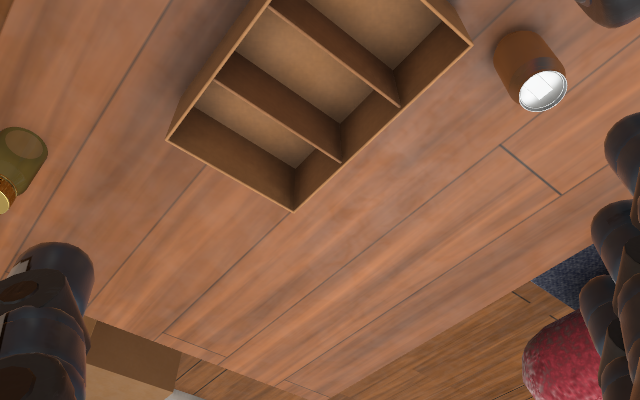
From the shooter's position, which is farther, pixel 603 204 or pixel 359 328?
pixel 359 328

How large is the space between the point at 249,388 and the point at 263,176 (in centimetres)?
208.9

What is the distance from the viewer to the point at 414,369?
2281 millimetres

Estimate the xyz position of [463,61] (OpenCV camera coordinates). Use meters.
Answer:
(0.140, -0.136, 0.496)

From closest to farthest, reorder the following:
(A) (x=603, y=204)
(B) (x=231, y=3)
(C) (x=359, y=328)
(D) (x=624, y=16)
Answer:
(D) (x=624, y=16) < (B) (x=231, y=3) < (A) (x=603, y=204) < (C) (x=359, y=328)

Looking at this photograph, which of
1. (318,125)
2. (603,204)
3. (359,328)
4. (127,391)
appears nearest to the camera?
(318,125)

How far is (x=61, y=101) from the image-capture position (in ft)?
1.72

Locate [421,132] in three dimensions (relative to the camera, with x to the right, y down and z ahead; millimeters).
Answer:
(111, -74, 551)

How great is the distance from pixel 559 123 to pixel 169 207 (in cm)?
45.9

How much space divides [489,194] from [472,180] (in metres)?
0.03

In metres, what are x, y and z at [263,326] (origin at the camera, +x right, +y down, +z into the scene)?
(-0.089, 0.199, 0.796)

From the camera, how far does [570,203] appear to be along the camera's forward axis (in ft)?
2.04

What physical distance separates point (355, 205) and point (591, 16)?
0.46m

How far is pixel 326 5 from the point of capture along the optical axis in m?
0.45

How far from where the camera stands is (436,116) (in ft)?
1.76

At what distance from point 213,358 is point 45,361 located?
81.4 centimetres

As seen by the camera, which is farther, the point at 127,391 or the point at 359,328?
the point at 127,391

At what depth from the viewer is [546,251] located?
682 mm

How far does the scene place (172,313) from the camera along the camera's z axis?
77.1cm

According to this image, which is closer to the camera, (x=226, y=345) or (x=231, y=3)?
(x=231, y=3)

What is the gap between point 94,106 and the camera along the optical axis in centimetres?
52.7

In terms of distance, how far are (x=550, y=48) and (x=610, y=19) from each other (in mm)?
367

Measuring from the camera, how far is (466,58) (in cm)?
49.3
